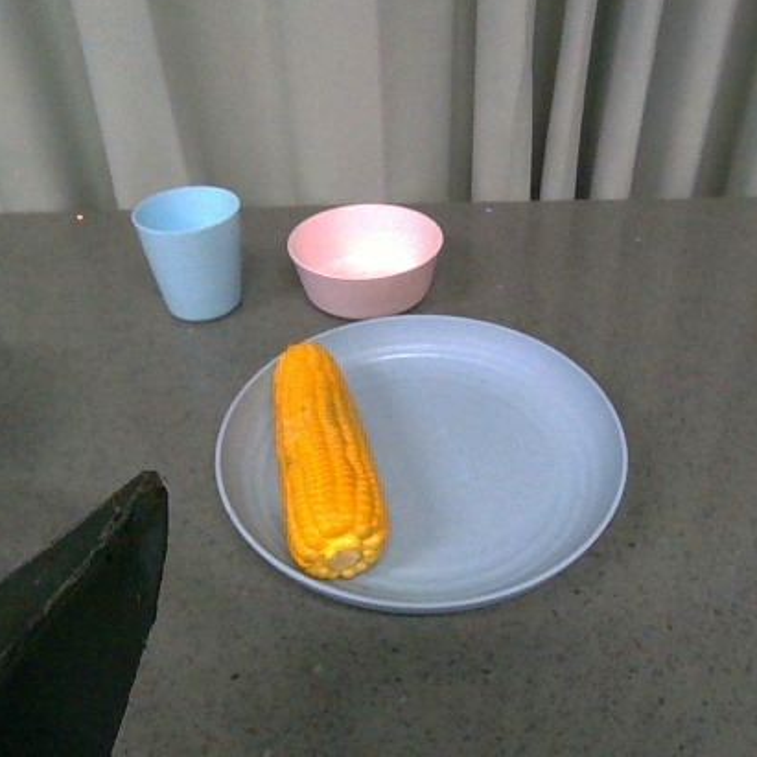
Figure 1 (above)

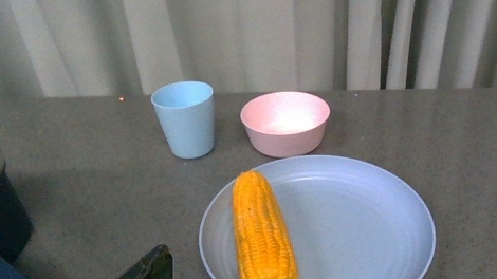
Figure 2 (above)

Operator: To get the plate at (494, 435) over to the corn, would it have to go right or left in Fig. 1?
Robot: left
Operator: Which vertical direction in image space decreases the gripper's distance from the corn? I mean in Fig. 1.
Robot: down
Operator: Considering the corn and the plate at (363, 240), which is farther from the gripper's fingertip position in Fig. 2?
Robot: plate
